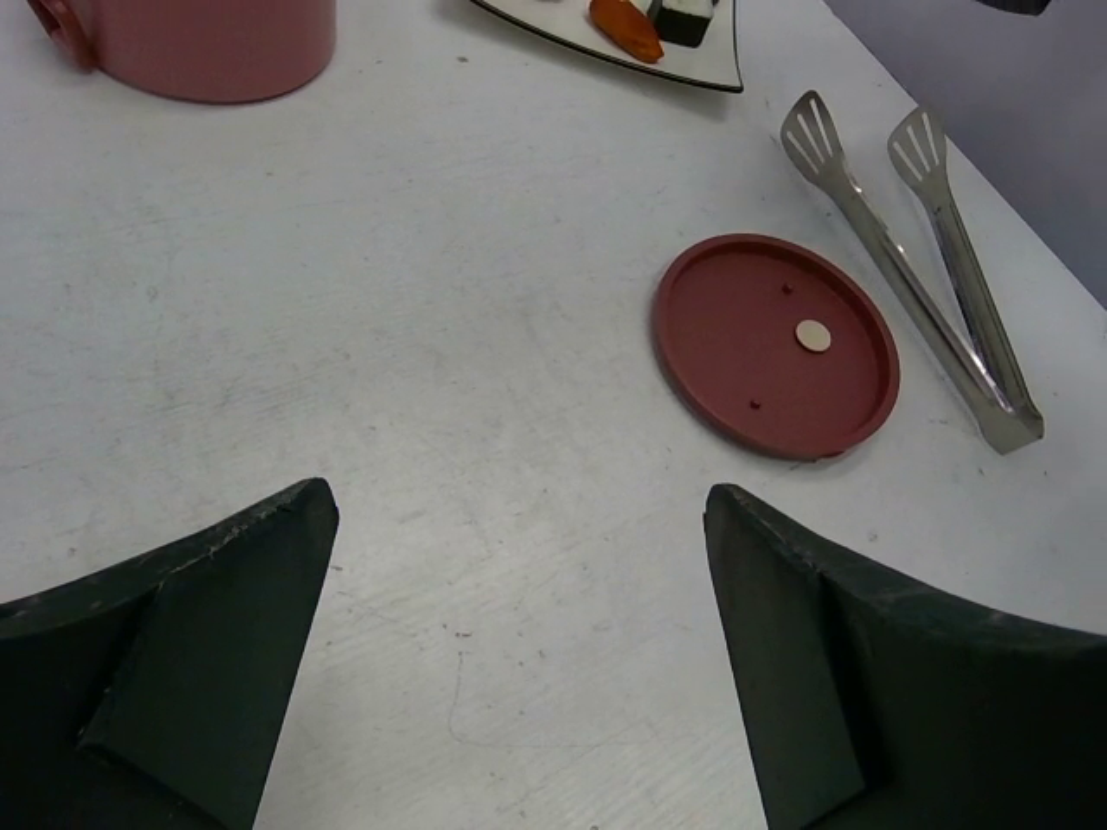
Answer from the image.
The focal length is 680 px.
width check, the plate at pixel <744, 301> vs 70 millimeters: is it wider Yes.
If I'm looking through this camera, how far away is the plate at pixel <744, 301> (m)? About 0.394 meters.
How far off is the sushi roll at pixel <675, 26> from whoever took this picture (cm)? About 48.3 centimeters.
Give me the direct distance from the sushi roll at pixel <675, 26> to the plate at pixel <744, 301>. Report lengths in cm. About 23.3 centimeters.
